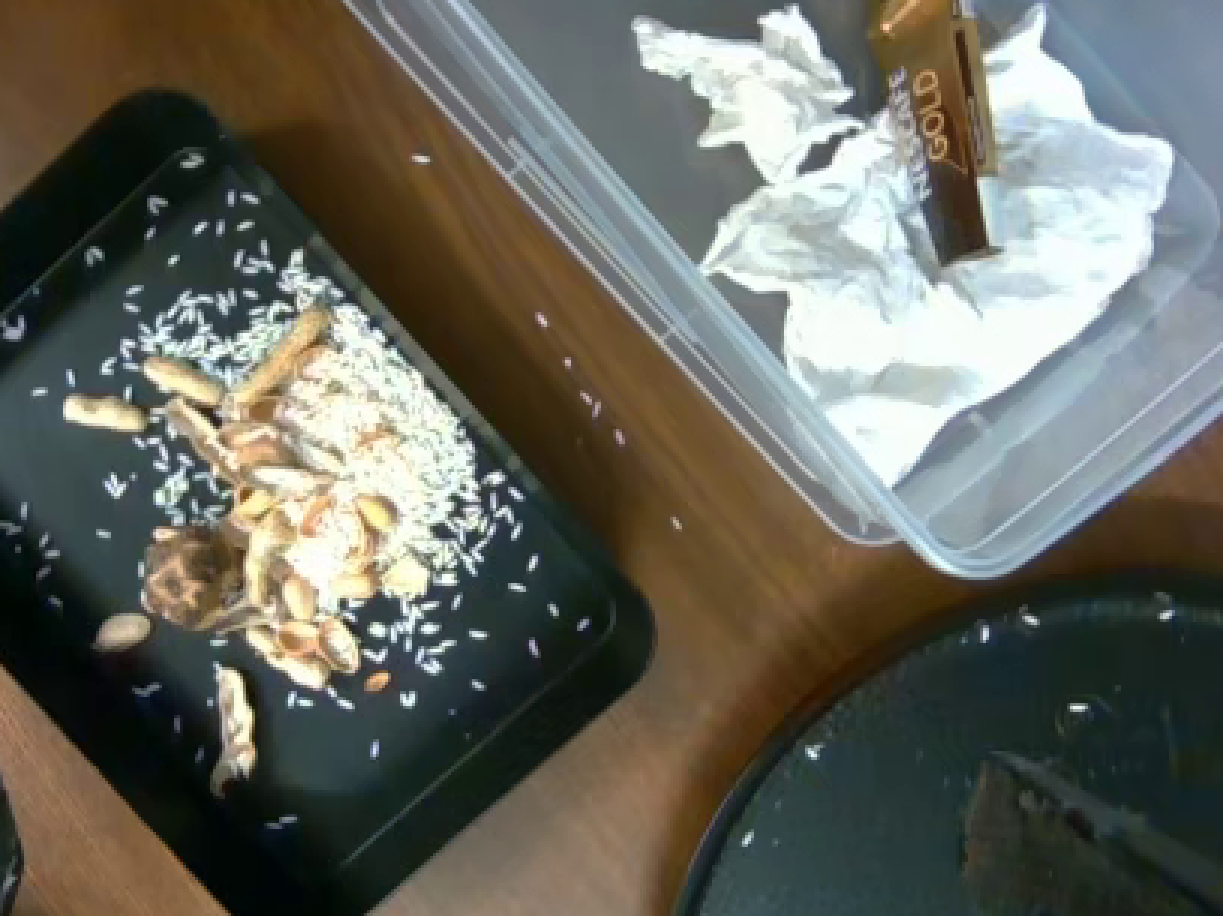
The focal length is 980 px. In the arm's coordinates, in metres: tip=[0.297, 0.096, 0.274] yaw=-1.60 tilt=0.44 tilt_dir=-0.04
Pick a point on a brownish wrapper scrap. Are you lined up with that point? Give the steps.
Brownish wrapper scrap: pixel (927, 43)
Spot straight below the gripper: (493, 542)
Error right in the image ≈ 0.149 m
Error up in the image ≈ 0.177 m
Image right, in the arm's axes = (cos(yaw), sin(yaw)) = (cos(-1.60), sin(-1.60)) = (-0.029, -1.000)
Image up, in the arm's axes = (-sin(yaw), cos(yaw)) = (1.000, -0.029)
Move = error right × image right + error up × image up = 0.149 × (-0.029, -1.000) + 0.177 × (1.000, -0.029) = (0.173, -0.154) m
New position = tip + move = (0.297, 0.096) + (0.173, -0.154) = (0.470, -0.058) m
Length of the move = √(0.173² + (-0.154)²) = 0.232 m
Lined up (within 0.02 m)? 0.232 ≥ 0.02, so no
